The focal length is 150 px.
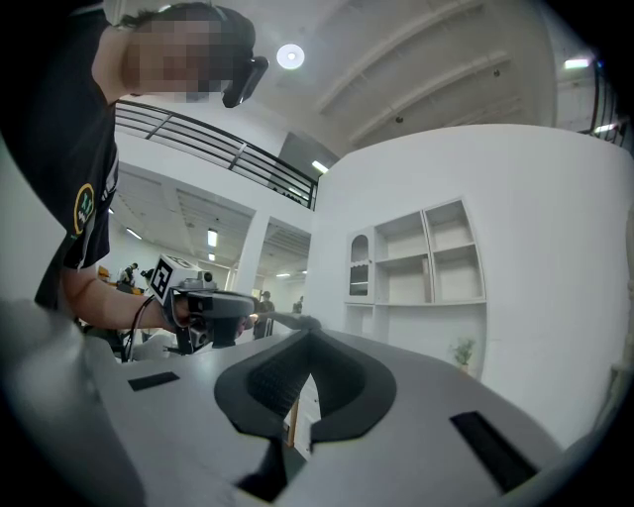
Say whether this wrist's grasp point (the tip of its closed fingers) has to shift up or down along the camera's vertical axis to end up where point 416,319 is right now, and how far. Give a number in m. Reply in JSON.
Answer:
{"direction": "down", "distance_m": 0.430}

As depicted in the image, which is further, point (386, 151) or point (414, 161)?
point (386, 151)

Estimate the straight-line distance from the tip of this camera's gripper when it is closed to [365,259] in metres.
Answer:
1.103

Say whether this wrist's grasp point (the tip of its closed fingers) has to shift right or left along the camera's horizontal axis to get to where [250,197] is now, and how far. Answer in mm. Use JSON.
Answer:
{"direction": "left", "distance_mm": 885}

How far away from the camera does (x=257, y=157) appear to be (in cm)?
207.9

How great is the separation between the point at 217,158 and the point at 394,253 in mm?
2634

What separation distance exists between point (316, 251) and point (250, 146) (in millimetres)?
2003

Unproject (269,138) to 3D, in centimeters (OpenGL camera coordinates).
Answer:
(-88.2, 221.9, -241.7)

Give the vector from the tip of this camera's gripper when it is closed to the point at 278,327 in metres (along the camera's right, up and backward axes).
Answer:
(-0.335, -0.645, -1.183)

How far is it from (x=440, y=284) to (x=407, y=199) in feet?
2.643

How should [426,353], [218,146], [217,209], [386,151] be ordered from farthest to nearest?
[217,209], [218,146], [386,151], [426,353]

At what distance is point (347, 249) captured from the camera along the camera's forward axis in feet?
4.334

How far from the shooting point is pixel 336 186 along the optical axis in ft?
7.173

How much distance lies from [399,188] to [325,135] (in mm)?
3181

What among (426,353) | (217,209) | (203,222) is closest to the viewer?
(426,353)

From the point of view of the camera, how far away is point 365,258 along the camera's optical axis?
1147 millimetres

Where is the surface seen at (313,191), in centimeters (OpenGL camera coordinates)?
(-3.8, 116.5, -273.4)

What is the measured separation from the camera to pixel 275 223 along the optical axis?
2.171 meters

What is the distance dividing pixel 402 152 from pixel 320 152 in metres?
2.605

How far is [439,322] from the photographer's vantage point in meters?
0.774

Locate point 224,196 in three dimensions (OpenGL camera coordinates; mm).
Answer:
(-1179, 725, -1696)

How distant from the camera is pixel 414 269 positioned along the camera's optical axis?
1022mm

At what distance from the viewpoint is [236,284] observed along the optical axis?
65.60 inches

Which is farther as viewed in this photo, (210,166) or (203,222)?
(203,222)

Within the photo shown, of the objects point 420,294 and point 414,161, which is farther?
point 414,161

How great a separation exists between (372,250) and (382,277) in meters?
0.232

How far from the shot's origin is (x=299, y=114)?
290.9 centimetres
